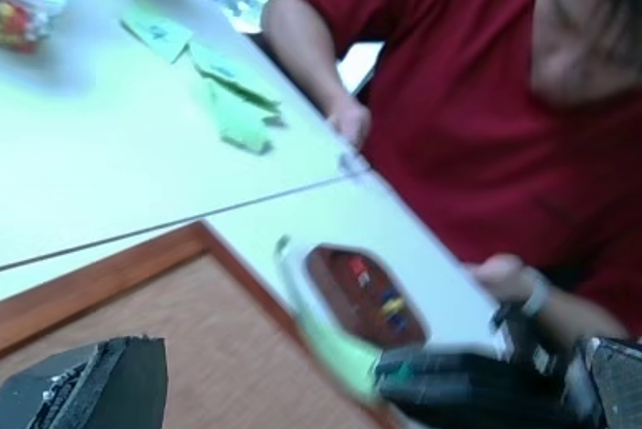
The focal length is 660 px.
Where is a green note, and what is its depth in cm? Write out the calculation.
Pixel: (166, 35)
Opposite edges: (129, 8), (183, 49)
Span in pixels = √((183 - 129)² + (49 - 8)²) = 68 px
Physical span ≈ 5.1 cm
Depth = focal length · physical span / span in pixels = 660 · 5.1 / 68 = 49.5 cm
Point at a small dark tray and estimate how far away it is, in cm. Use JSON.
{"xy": [335, 267], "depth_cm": 44.8}
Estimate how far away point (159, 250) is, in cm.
33.2
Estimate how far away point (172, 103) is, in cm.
46.4
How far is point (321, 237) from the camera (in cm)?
49.1
